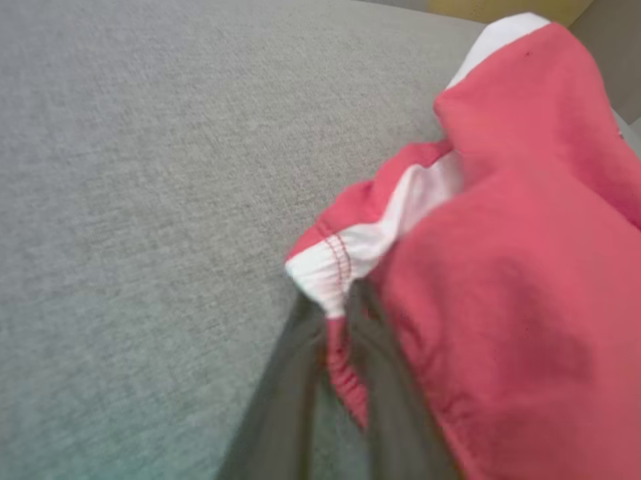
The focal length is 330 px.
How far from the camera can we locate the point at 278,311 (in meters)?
0.101

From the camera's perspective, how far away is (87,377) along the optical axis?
0.078 meters

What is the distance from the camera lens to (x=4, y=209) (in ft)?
0.297

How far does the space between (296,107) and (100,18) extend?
9.4 cm

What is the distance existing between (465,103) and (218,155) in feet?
0.351

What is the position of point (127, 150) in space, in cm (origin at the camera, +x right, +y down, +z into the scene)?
(-6.5, -3.0, 11.3)

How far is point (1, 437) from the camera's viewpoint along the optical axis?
67 mm

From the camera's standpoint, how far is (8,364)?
0.242ft

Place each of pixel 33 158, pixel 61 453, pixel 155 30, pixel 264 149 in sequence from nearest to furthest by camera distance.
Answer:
1. pixel 61 453
2. pixel 33 158
3. pixel 264 149
4. pixel 155 30

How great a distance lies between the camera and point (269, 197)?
0.400 feet

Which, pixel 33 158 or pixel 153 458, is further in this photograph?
pixel 33 158

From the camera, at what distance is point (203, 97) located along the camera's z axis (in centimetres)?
13.8

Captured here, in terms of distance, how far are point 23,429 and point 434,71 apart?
27.5 cm

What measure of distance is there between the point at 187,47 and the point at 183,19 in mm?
26

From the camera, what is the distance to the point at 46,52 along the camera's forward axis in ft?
0.412

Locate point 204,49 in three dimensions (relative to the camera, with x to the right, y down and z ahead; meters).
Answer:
(-0.054, -0.090, 0.157)

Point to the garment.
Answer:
(543, 267)

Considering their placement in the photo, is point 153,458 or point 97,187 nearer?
point 153,458
